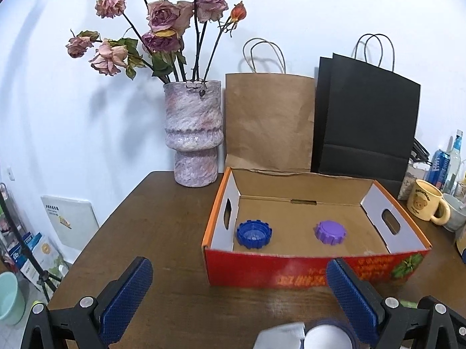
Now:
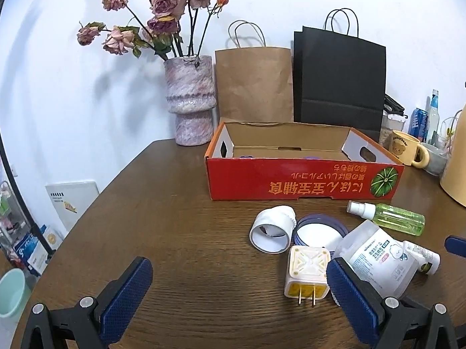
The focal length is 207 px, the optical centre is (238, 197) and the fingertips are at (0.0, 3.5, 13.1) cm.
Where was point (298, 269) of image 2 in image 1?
out of view
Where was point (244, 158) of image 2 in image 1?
[250, 249]
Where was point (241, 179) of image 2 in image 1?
[245, 271]
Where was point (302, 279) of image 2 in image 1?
out of view
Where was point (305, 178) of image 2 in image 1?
[322, 273]
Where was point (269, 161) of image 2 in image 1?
[280, 259]
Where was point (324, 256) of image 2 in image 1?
out of view
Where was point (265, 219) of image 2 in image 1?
[266, 348]
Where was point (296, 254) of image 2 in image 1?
out of view
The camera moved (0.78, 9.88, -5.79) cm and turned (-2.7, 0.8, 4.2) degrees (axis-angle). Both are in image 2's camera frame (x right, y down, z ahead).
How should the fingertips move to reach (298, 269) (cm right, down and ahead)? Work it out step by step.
Same point in image 1: out of view, so can't triangulate
Estimated depth ≈ 16.4 cm
Right of the camera ≈ 5.1 cm
Down from the camera ≈ 6.2 cm
Offset = (right, down, depth) − fingertips = (5.1, 6.2, 16.4) − (0.0, 3.5, 13.1) = (5.1, 2.7, 3.3) cm
Would closing now pinch that exact spot? no
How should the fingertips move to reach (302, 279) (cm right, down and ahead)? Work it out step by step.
Same point in image 1: out of view, so can't triangulate
Estimated depth ≈ 15.6 cm
Right of the camera ≈ 5.3 cm
Down from the camera ≈ 6.8 cm
Offset = (right, down, depth) − fingertips = (5.3, 6.8, 15.6) − (0.0, 3.5, 13.1) = (5.3, 3.3, 2.5) cm
Would closing now pinch that exact spot? no
